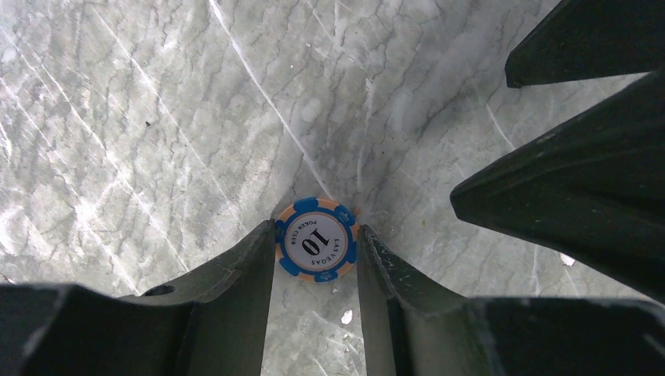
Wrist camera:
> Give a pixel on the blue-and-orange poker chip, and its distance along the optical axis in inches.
(315,244), 6.0 inches
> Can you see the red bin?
no
